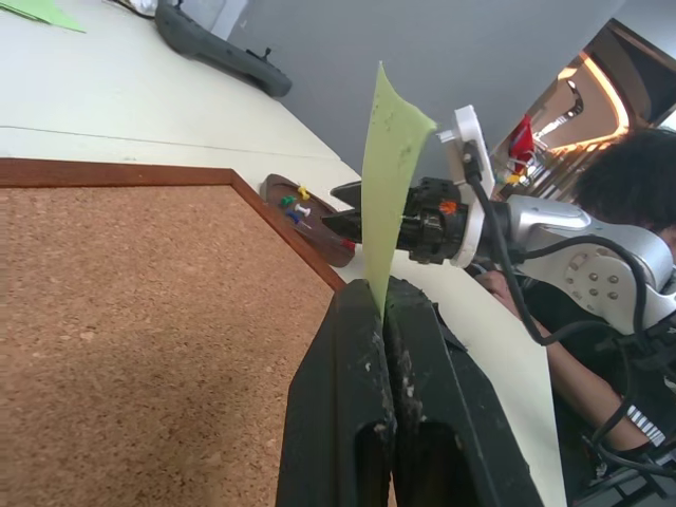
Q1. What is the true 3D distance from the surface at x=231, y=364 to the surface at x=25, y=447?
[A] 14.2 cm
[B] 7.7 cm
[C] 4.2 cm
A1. [B] 7.7 cm

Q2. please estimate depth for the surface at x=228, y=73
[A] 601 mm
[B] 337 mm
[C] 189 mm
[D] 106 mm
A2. [A] 601 mm

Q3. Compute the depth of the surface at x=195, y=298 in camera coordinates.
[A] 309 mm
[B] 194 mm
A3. [B] 194 mm

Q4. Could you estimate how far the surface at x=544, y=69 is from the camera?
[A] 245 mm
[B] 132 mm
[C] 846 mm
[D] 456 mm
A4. [C] 846 mm

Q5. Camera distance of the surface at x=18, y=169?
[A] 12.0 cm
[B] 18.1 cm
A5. [B] 18.1 cm

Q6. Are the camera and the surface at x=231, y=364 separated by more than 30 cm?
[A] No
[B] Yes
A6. [A] No

